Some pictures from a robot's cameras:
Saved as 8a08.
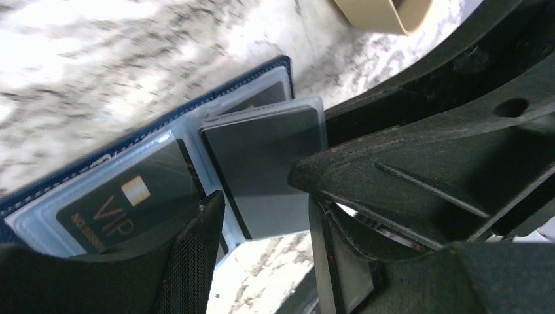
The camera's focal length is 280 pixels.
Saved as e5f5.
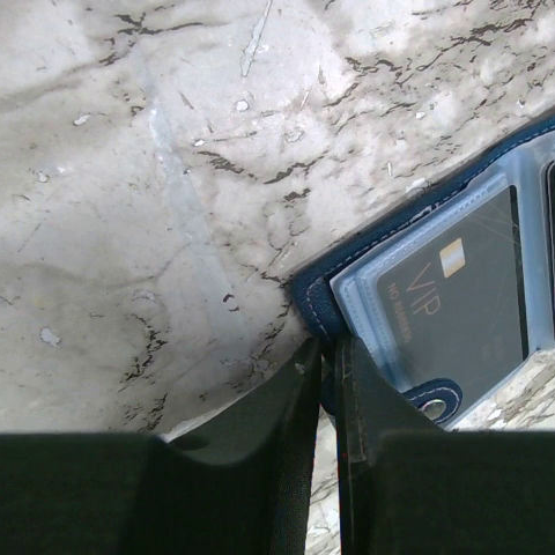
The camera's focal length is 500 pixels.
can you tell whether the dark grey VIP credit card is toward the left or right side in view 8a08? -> Left.
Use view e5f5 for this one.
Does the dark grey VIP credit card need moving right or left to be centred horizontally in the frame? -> Left.
